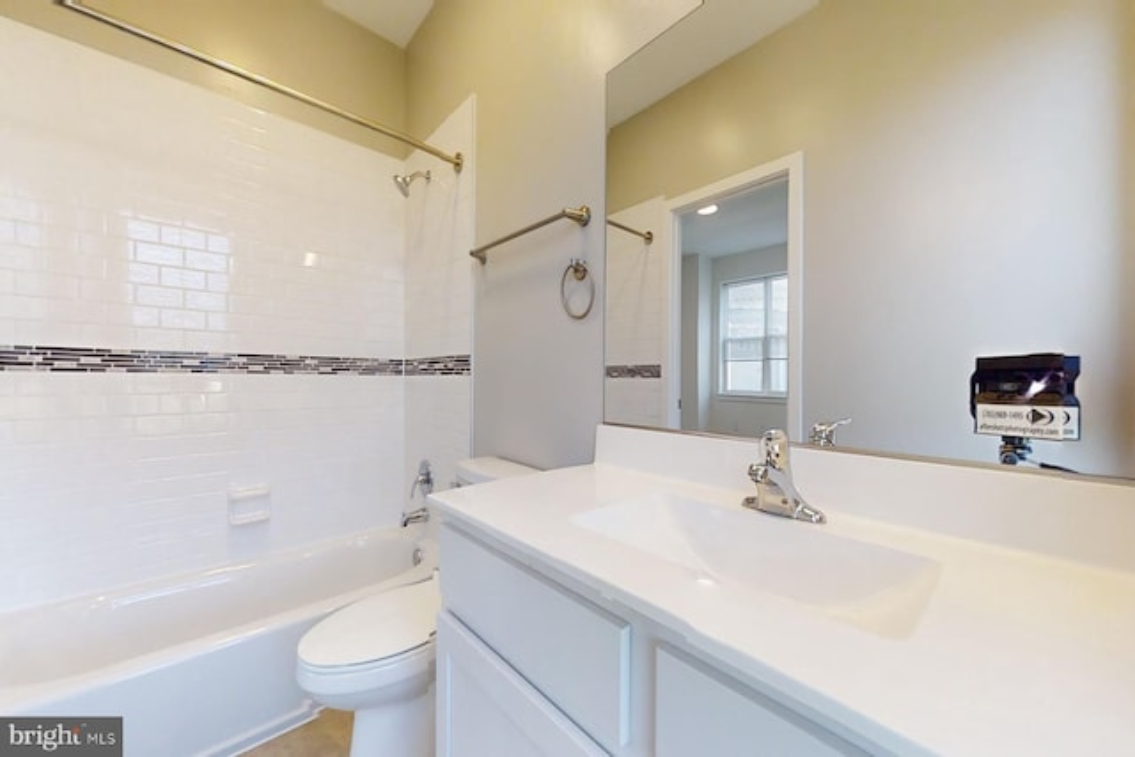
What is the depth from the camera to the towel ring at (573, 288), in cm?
140.0
